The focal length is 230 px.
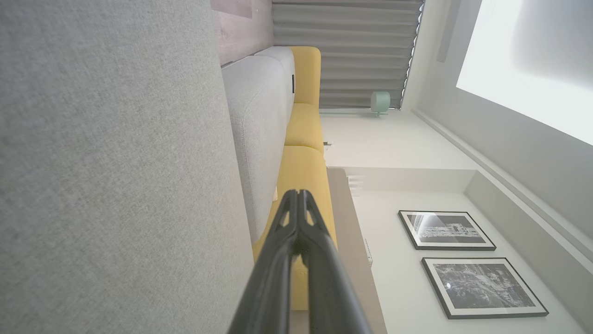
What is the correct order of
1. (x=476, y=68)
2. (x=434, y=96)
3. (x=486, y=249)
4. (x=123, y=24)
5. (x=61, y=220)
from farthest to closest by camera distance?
1. (x=434, y=96)
2. (x=476, y=68)
3. (x=486, y=249)
4. (x=123, y=24)
5. (x=61, y=220)

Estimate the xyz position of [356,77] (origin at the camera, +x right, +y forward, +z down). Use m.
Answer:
(0.968, 3.581, -1.572)

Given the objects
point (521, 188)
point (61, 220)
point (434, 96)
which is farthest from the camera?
point (434, 96)

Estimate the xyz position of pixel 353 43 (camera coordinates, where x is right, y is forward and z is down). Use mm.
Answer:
(856, 3326, -1973)

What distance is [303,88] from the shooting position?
2798mm

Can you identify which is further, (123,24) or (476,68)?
(476,68)

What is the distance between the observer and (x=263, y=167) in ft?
2.591

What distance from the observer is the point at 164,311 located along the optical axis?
20.0cm

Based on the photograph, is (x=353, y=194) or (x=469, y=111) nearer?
(x=353, y=194)

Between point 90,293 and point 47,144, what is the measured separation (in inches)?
3.61

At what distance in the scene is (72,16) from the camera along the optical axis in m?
0.114

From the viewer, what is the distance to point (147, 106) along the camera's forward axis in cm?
17.6

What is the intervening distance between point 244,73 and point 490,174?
237.0 cm

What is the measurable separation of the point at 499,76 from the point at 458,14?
1.360 m

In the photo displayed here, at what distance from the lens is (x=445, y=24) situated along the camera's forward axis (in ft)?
10.065

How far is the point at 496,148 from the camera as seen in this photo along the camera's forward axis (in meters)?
2.176

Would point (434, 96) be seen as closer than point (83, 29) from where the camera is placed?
No

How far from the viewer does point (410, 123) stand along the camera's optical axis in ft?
10.655

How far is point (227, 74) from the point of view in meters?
0.867

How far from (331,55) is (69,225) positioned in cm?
386.0

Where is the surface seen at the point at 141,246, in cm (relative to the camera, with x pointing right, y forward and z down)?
(-12.0, 17.2, 5.4)

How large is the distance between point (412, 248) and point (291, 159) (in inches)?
44.58

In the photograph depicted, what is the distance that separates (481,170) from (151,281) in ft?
8.900
